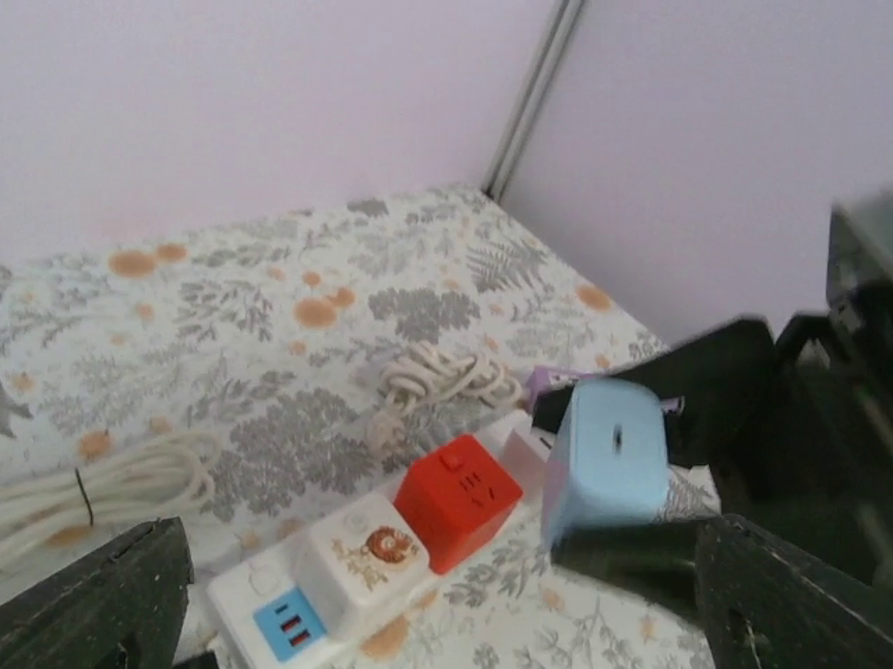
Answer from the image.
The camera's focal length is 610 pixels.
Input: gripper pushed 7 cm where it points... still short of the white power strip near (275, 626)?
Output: yep
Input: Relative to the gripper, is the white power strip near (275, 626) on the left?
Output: yep
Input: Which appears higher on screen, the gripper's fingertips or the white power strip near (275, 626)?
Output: the gripper's fingertips
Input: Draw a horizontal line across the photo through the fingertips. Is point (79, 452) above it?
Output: yep
